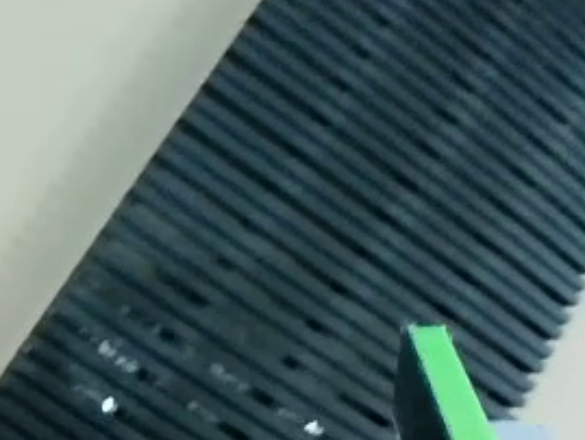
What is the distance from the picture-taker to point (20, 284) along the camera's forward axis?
27.0 cm

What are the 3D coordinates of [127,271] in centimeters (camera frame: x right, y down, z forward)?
(-5.5, 1.8, 26.1)

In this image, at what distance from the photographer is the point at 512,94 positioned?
0.31 m

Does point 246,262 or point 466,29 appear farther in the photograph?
point 466,29

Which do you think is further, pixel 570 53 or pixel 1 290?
pixel 570 53

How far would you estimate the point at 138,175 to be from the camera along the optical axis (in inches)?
11.21

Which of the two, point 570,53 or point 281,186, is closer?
point 281,186

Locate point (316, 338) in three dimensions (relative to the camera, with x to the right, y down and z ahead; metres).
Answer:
(0.009, 0.043, 0.281)

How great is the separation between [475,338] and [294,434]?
79 mm

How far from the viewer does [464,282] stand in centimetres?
30.3

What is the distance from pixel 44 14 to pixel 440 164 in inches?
6.38

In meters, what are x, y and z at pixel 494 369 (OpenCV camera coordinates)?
(0.081, 0.060, 0.302)

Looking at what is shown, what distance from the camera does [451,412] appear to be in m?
0.12

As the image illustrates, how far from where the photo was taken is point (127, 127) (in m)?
0.28

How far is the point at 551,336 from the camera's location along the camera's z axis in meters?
0.31

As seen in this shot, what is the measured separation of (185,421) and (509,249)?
0.463ft

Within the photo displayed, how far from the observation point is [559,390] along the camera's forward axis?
1.060 ft

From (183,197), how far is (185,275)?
27 mm

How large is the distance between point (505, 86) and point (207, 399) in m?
0.17

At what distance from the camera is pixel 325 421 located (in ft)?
0.92

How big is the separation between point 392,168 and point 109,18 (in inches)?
4.79
